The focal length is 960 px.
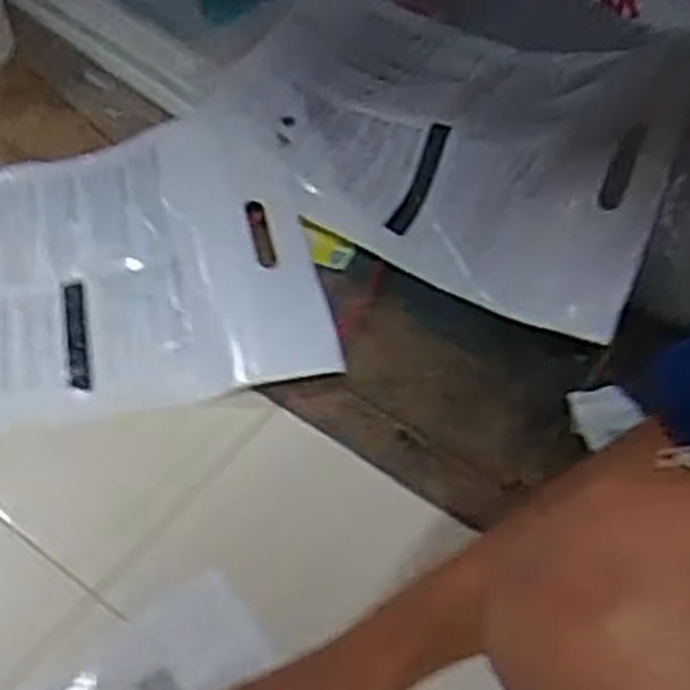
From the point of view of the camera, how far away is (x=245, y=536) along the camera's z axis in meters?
0.703

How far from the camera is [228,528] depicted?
0.705m

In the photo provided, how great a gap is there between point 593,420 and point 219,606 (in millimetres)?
333

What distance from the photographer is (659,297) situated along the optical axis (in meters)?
0.801

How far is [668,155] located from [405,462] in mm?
336

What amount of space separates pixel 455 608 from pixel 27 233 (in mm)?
590

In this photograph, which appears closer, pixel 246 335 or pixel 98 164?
pixel 246 335

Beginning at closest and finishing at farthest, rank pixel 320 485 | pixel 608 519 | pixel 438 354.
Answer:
pixel 608 519 < pixel 320 485 < pixel 438 354

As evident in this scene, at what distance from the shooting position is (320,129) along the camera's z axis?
938 millimetres

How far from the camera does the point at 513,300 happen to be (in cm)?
84.1

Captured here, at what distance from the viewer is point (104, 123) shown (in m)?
0.946

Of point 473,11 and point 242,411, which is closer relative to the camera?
point 242,411

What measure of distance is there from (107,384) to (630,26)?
75.4 centimetres

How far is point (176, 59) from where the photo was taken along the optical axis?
3.144 feet

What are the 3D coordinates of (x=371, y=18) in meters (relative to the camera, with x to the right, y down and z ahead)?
(0.028, -0.356, 1.055)

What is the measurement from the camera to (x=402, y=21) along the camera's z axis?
3.456 ft

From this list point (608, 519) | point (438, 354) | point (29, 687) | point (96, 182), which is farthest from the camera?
point (96, 182)

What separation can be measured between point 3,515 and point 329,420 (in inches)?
10.36

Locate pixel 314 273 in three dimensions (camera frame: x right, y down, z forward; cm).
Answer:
(-2.8, -6.4, 86.0)

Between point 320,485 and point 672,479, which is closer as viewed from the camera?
point 672,479

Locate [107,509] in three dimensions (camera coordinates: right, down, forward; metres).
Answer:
(-0.179, 0.124, 0.710)

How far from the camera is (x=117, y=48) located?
994 millimetres

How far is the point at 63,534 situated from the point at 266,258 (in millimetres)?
302
